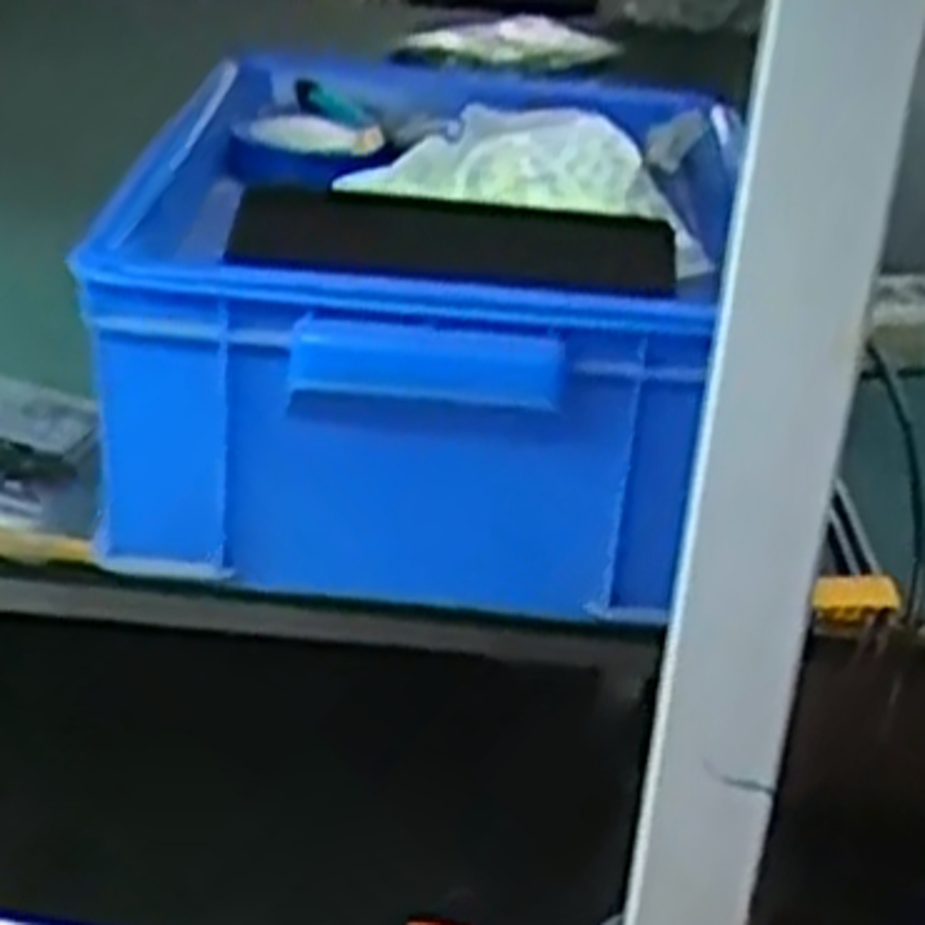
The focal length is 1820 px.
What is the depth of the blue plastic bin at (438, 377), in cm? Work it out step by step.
Endpoints: (67, 267), (720, 267)
Physical size: about 28.1 cm
Size in pixels = 720 - 67 = 653 px
Depth = focal length * physical size / size in pixels = 1820 * 28.1 / 653 = 78.3 cm
